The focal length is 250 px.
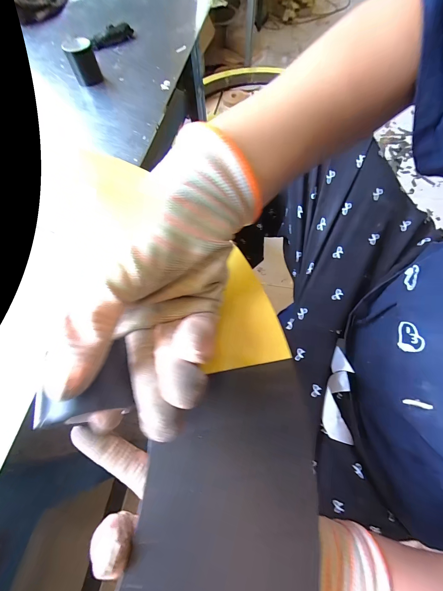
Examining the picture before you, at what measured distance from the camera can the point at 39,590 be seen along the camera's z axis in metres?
0.687

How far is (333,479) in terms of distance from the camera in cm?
30.5

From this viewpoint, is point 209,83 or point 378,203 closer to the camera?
point 378,203

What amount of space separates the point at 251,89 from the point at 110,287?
1.897m

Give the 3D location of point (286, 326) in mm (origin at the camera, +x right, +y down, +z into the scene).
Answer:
(95, 45, 370)

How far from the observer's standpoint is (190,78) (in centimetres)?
66.5

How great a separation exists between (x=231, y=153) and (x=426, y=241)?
1.078ft

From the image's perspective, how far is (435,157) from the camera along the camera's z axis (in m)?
0.206

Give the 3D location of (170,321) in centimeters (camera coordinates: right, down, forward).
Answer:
(-3.0, 1.6, 15.2)

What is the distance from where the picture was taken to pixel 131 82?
1.218 feet

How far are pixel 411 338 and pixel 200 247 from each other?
23.2 cm

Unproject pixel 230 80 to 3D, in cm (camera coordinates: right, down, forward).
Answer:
(5.5, -125.0, 147.3)

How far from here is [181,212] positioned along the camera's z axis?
0.130m

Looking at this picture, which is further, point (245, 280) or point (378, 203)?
point (378, 203)

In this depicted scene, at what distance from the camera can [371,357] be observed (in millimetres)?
301

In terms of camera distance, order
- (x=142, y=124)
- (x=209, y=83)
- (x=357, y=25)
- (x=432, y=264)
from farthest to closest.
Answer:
(x=209, y=83)
(x=142, y=124)
(x=432, y=264)
(x=357, y=25)

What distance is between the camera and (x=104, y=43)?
42.4 cm

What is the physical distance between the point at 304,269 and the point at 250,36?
7.713 feet

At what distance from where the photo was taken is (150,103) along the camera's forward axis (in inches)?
13.81

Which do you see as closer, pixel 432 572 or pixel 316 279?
pixel 432 572

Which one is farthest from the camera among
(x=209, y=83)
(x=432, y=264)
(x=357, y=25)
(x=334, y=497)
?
(x=209, y=83)

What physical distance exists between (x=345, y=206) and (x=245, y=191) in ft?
0.845

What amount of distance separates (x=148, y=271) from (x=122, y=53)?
0.499 m
